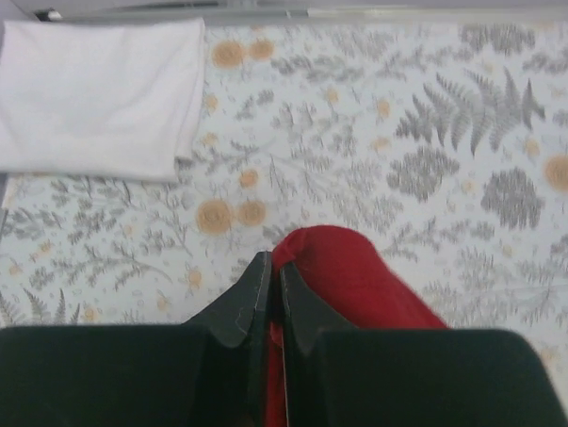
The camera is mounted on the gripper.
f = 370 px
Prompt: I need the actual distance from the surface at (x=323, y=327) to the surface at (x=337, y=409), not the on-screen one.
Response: roughly 5 centimetres

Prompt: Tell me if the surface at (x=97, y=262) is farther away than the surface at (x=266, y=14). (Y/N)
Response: N

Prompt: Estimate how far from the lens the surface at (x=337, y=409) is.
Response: roughly 3 centimetres

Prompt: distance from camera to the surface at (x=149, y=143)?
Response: roughly 40 centimetres

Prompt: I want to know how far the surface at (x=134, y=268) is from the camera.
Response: roughly 38 centimetres

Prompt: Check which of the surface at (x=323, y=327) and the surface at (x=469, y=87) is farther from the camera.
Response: the surface at (x=469, y=87)

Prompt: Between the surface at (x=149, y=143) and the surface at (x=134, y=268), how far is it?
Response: roughly 13 centimetres

